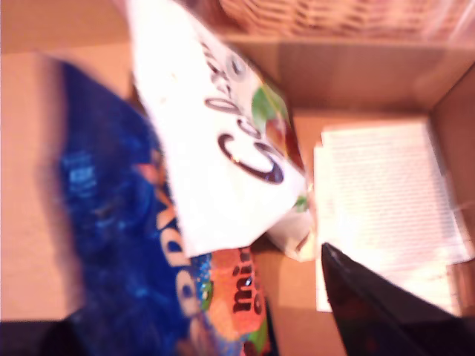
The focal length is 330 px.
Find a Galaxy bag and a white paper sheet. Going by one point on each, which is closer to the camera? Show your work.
Galaxy bag: pixel (223, 142), depth ≈ 13.6 cm
White paper sheet: pixel (386, 208), depth ≈ 22.3 cm
Depths: 13.6 < 22.3
Closer: Galaxy bag
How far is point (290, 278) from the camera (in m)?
0.208
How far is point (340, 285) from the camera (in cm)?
11.0
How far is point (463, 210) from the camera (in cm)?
22.5
